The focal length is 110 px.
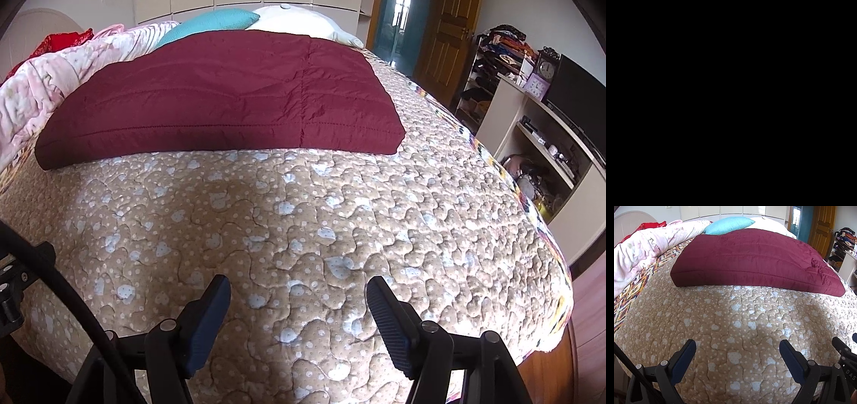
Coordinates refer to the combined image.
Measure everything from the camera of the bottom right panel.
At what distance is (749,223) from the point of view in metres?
0.695

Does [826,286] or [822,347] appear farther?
[826,286]

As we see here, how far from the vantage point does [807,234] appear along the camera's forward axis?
6.863 feet

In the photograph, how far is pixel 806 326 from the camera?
0.159 meters

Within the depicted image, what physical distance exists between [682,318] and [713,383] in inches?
4.92

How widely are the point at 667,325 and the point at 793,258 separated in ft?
1.037

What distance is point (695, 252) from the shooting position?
0.227 meters

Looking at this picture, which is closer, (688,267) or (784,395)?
(784,395)

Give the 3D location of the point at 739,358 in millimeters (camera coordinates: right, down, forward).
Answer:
(5, 72, 130)

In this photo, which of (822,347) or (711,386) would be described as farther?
(822,347)

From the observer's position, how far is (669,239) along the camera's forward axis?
0.528m

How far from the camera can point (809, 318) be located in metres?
0.172

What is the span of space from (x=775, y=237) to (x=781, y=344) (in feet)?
1.088

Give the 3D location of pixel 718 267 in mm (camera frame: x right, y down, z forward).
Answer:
(-34, -75, 199)

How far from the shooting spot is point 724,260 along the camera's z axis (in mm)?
201

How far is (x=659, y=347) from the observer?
0.133 m

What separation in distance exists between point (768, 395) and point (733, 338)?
0.099 m
